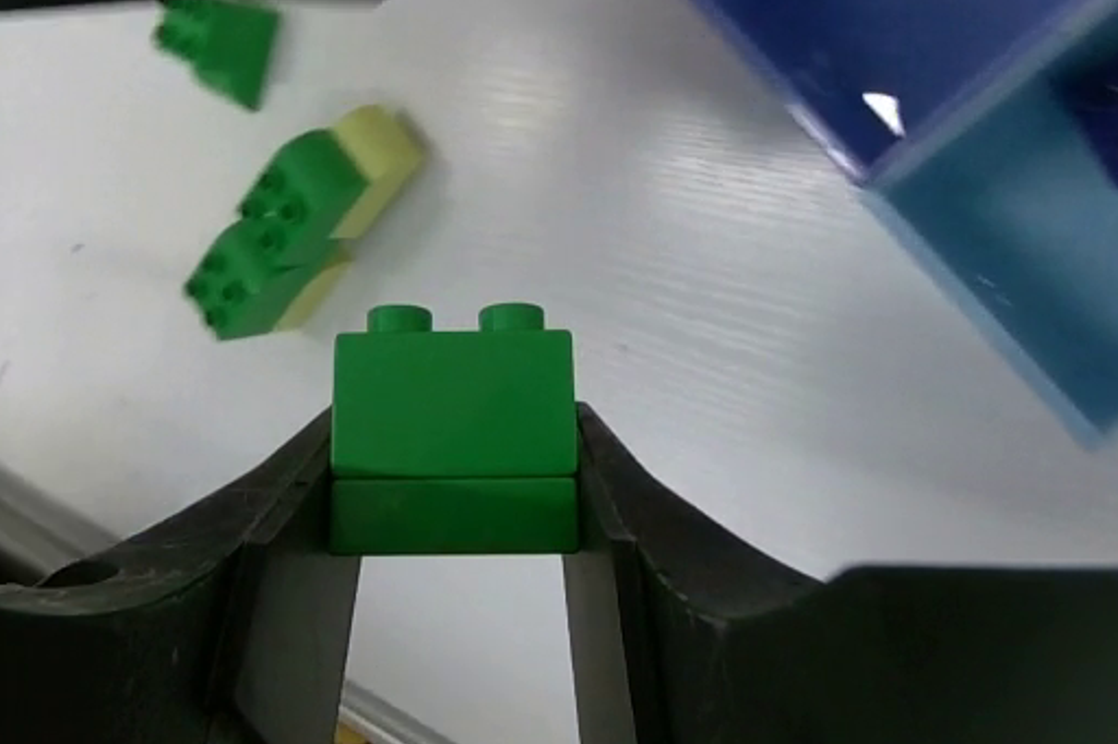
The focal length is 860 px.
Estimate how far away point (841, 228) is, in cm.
27.2
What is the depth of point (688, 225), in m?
0.298
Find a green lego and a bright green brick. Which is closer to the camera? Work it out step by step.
Green lego: at (219, 36), depth ~ 36.8 cm
Bright green brick: at (466, 516), depth ~ 10.7 cm
Compare the depths: 10.7 < 36.8
Closer to the camera: bright green brick
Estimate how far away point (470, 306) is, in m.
0.350
